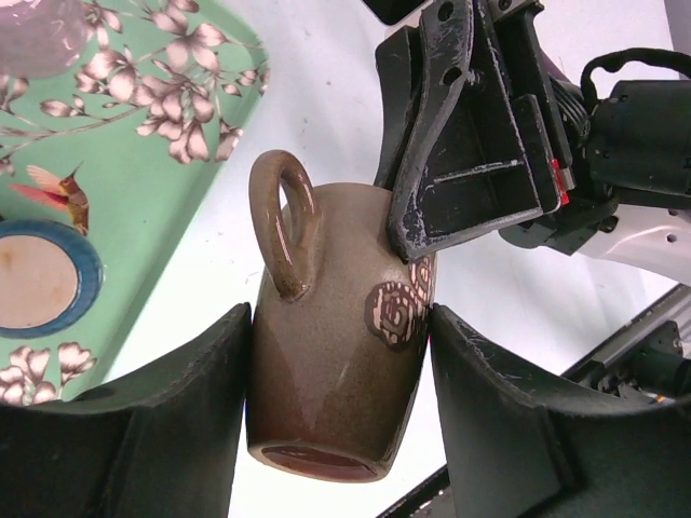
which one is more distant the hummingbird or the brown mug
hummingbird
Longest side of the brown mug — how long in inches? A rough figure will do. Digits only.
4
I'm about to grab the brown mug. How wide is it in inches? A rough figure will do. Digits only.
2
